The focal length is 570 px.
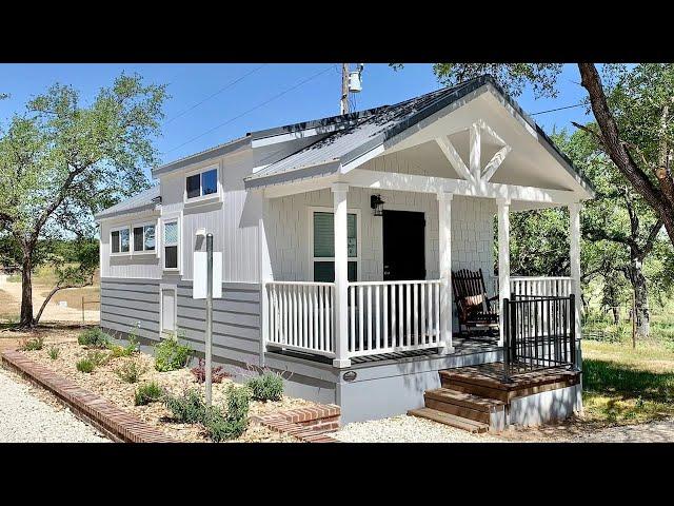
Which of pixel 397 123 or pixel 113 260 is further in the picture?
pixel 113 260

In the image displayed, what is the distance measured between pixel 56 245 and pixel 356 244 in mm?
12969

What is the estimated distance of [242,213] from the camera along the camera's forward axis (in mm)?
8188

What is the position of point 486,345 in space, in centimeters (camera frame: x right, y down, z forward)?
(218, 135, 838)

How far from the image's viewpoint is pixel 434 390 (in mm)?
7172

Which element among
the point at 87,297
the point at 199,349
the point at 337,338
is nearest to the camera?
the point at 337,338

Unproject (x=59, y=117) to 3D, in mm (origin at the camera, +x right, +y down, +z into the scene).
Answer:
(-8618, -4203, 17750)

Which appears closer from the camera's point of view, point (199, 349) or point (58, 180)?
point (199, 349)

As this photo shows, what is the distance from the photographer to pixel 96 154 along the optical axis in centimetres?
1677

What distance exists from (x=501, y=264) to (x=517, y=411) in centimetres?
225

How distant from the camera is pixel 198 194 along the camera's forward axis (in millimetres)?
9477

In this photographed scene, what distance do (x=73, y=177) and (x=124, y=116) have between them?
294cm

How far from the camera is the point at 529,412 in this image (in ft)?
22.9

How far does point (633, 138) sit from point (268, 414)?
11.1m

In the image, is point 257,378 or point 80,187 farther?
point 80,187

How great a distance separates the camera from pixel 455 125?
24.7 ft

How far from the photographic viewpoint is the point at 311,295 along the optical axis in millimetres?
6980

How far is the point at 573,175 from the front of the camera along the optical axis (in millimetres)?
8844

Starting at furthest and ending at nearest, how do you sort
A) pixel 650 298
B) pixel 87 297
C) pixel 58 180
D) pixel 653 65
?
pixel 87 297 → pixel 650 298 → pixel 58 180 → pixel 653 65

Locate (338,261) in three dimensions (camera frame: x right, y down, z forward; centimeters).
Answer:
(2, 10, 652)

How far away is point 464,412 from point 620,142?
166 inches

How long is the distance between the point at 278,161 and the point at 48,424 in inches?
172

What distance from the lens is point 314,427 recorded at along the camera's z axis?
614cm
